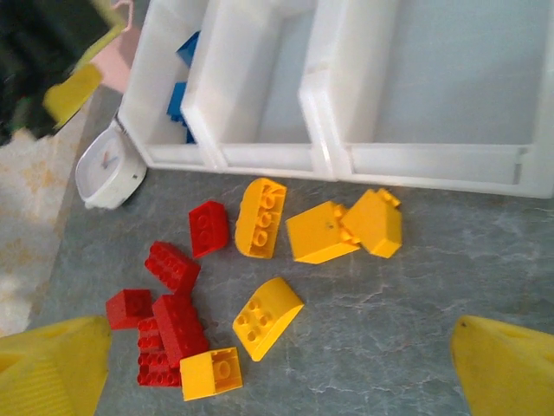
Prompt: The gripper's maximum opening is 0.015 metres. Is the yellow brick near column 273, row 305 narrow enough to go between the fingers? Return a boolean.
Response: false

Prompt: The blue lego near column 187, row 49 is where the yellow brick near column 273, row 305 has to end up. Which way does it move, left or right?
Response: left

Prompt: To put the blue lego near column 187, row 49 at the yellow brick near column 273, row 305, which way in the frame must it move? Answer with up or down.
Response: down

